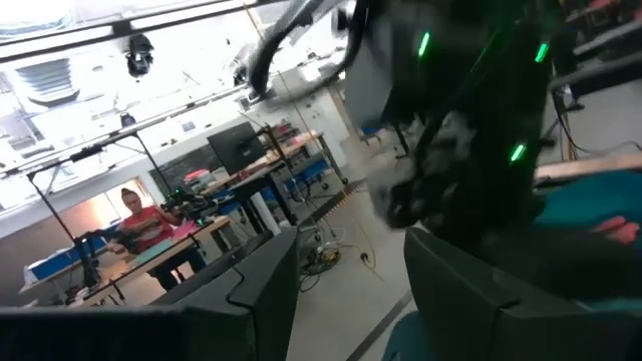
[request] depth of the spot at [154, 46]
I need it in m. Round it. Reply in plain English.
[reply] Its depth is about 3.8 m.
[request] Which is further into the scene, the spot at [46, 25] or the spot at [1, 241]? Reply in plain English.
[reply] The spot at [1, 241] sits farther back.
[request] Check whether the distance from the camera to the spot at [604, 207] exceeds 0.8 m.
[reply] No.
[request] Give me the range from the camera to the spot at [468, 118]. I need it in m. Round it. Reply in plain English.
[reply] Depth: 0.2 m.
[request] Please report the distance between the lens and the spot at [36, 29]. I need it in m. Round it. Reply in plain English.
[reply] Roughly 2.4 m.
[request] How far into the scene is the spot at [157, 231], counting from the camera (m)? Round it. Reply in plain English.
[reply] Maybe 2.9 m.
